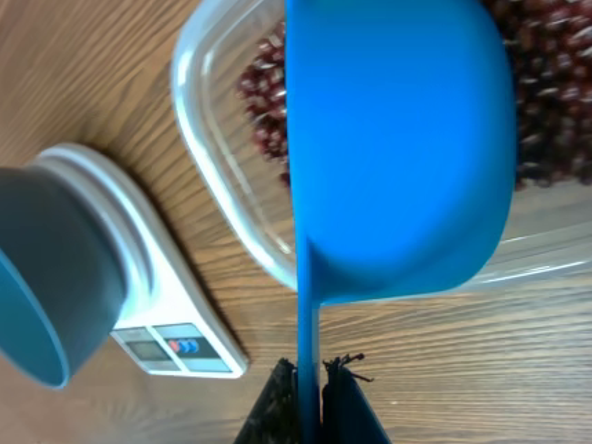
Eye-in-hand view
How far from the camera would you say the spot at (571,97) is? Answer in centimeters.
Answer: Approximately 12.0 cm.
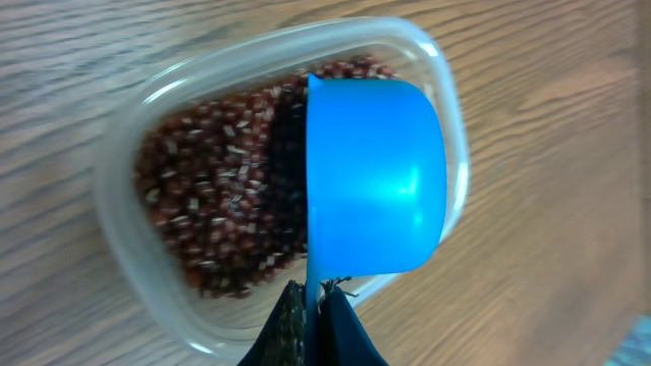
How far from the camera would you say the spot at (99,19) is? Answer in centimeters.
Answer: Approximately 15.0 cm.
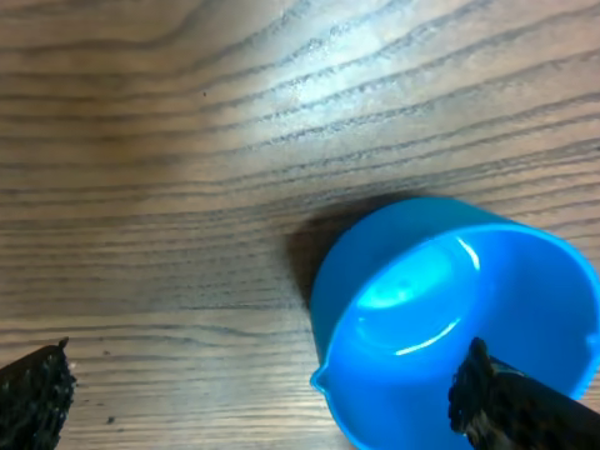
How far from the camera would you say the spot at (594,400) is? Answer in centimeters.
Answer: Approximately 20.6 cm.
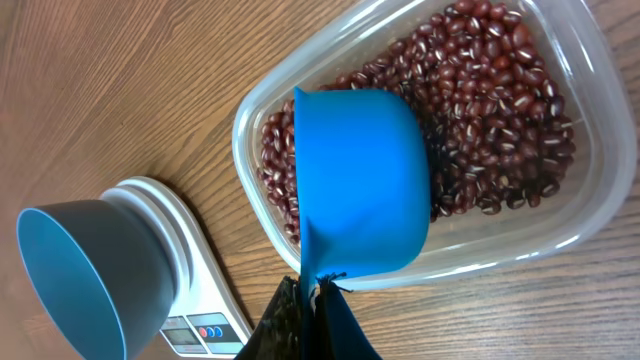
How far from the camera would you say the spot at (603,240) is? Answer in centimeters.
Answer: Approximately 16.6 cm.
